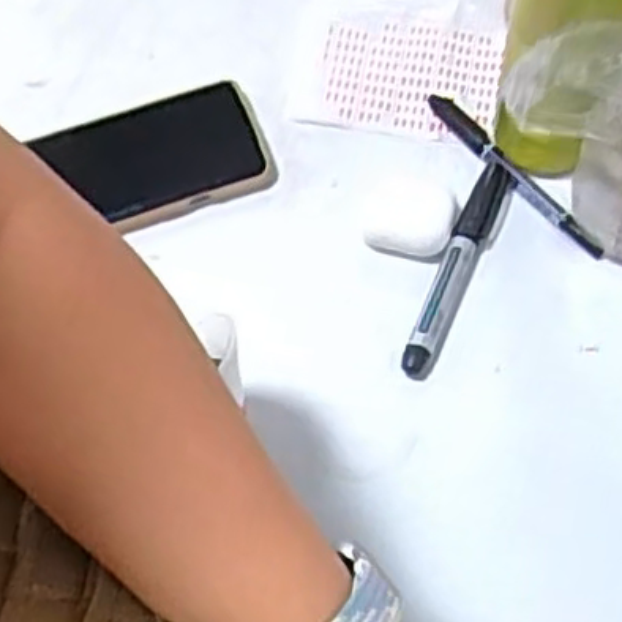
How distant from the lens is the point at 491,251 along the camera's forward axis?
0.579 m

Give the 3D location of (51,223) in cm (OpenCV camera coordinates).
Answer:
(-7.7, -2.5, 31.1)

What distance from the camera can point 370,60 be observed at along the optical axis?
25.60 inches

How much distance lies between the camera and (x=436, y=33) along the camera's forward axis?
0.658m

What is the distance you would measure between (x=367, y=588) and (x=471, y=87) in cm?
39.0

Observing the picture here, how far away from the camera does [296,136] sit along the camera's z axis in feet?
2.084

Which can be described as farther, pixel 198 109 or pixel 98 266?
pixel 198 109

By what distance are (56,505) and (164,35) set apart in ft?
1.361

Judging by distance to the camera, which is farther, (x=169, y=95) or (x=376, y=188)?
(x=169, y=95)

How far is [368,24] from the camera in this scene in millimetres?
666

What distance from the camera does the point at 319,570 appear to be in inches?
13.58

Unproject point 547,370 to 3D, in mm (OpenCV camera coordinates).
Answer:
(130, 33, 544)

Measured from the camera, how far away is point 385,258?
58.2 cm

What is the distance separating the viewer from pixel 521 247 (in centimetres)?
58.0

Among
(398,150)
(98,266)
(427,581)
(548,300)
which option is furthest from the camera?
(398,150)

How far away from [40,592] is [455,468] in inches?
9.64

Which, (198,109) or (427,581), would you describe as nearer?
(427,581)

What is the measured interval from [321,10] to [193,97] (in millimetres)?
109

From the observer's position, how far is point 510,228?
0.585 m

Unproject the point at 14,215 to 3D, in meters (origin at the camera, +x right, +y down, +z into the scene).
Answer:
(-0.085, -0.027, 0.302)

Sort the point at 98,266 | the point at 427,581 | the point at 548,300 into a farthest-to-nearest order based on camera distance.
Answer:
1. the point at 548,300
2. the point at 427,581
3. the point at 98,266

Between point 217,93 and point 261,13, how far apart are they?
74 mm

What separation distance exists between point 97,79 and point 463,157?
0.243 metres
